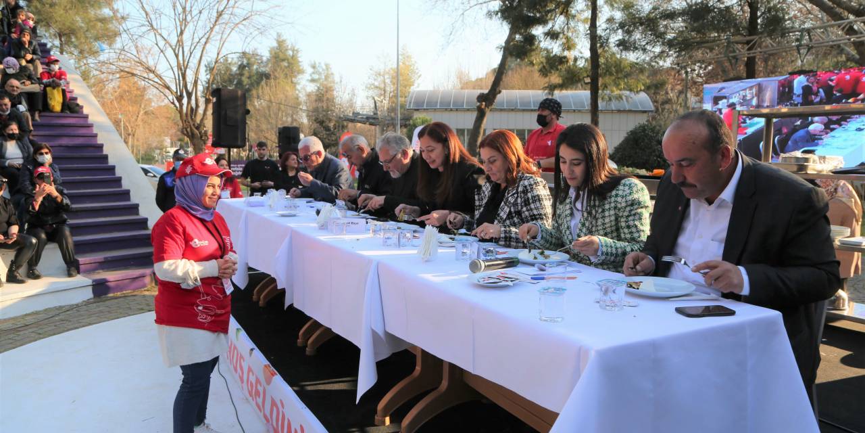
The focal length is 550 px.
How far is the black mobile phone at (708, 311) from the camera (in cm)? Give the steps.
Edge pixels: (676, 312), (733, 310)
Real size across the line of sight ≈ 17.9 cm
Size in pixels = √((733 − 676)² + (312 − 310)²) = 57 px
Depth = focal length × real size / size in pixels = 550 × 17.9 / 57 = 172.7 cm
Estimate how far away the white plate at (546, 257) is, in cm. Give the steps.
Edge pixels: (517, 256), (569, 256)
Real size across the line of sight ≈ 24.6 cm
Size in pixels = 569 − 517 = 52 px
Depth = focal length × real size / size in pixels = 550 × 24.6 / 52 = 260.2 cm
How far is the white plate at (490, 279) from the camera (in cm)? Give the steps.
Edge pixels: (468, 279), (517, 279)
Real size across the line of sight ≈ 19.8 cm
Size in pixels = 517 − 468 = 49 px
Depth = focal length × real size / size in pixels = 550 × 19.8 / 49 = 222.2 cm
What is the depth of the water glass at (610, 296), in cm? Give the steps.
Edge pixels: (611, 279), (611, 310)
Real size across the line of sight ≈ 10.3 cm
Size in pixels = 310 − 279 = 31 px
Depth = focal length × real size / size in pixels = 550 × 10.3 / 31 = 182.7 cm
